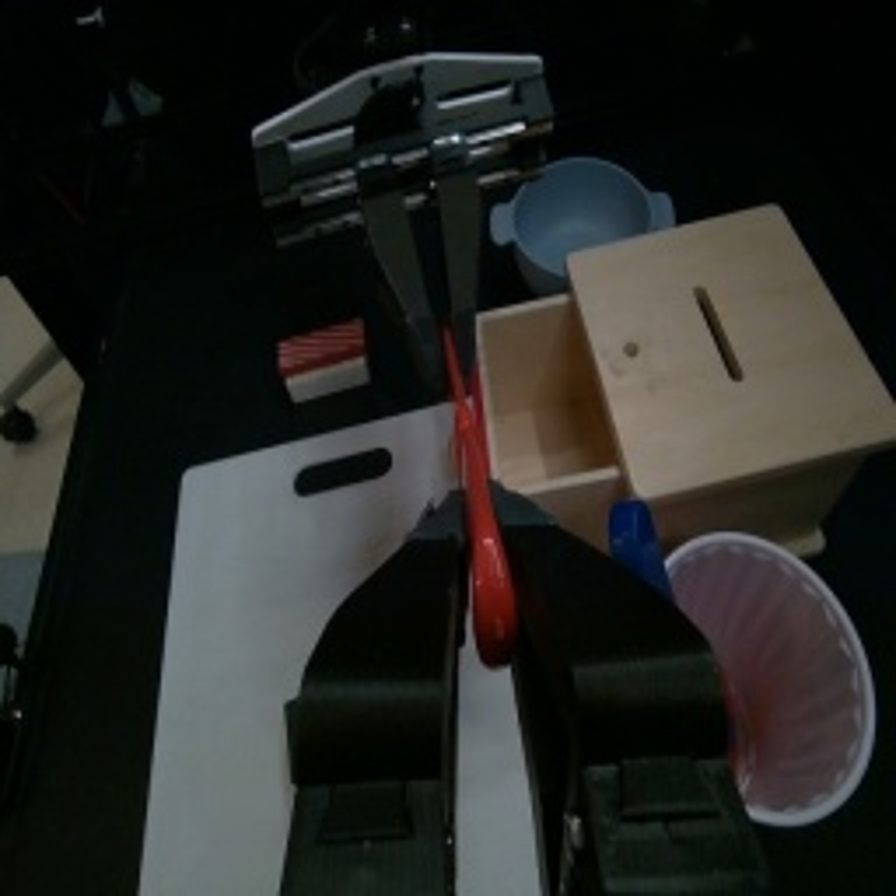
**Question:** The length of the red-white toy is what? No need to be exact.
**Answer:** 75 mm.

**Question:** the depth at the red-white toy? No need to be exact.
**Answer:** 481 mm.

